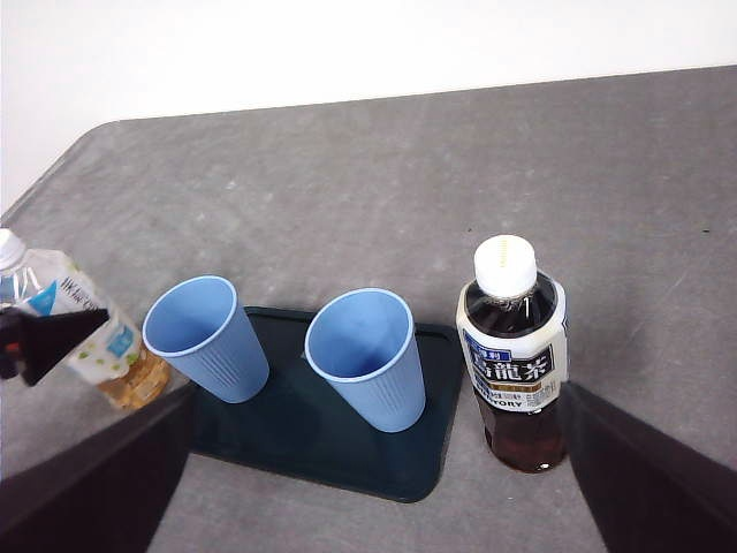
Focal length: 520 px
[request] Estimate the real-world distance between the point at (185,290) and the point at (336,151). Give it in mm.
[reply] 344 millimeters
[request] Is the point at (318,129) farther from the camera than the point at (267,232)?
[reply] Yes
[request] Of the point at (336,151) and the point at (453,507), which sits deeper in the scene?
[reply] The point at (336,151)
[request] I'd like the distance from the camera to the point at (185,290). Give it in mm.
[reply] 460 millimeters
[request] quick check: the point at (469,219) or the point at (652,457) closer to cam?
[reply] The point at (652,457)
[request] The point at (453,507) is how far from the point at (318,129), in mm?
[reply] 568 millimeters
